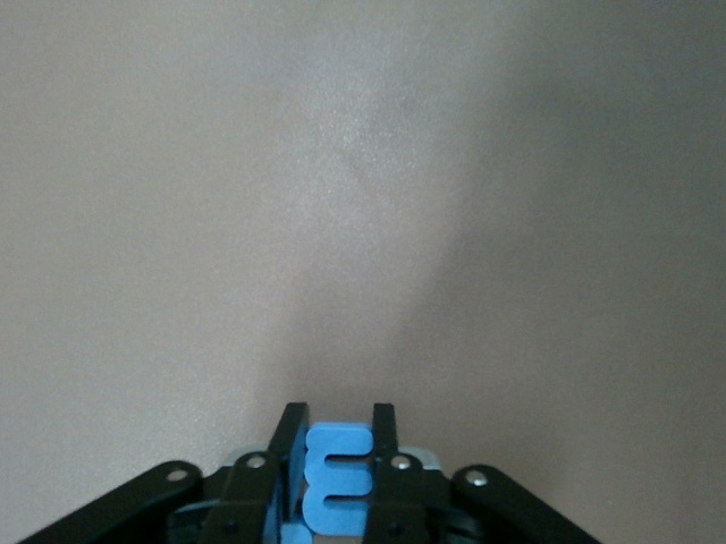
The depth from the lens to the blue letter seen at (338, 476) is 5.9 inches.
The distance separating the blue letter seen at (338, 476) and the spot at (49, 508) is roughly 4.2 inches.
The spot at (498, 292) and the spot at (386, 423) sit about 2.4 inches from each other.
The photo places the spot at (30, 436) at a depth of 6.3 inches.
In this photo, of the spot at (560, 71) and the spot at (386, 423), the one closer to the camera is the spot at (386, 423).
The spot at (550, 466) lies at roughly 6.2 inches from the camera.
